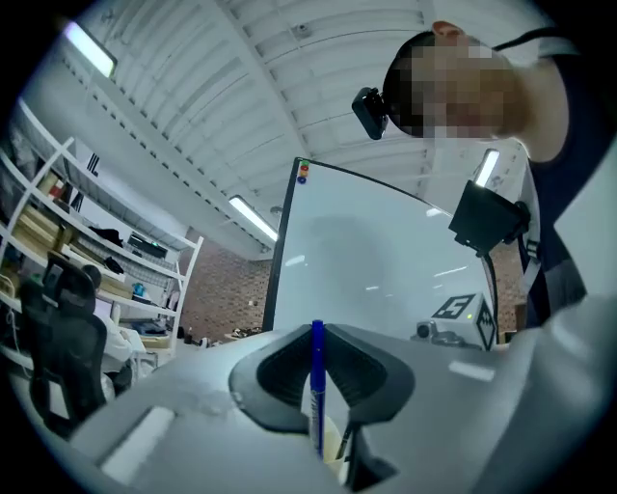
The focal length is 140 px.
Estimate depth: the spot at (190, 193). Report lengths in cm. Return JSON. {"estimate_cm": 188}
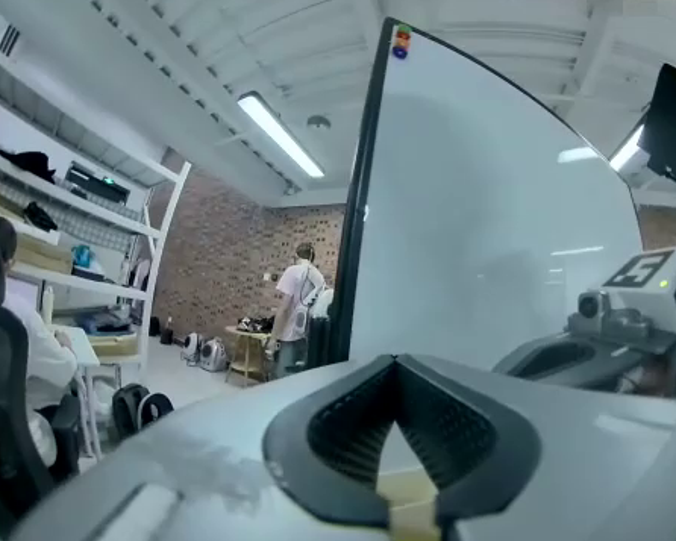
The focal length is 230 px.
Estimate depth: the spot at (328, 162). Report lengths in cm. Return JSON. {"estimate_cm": 267}
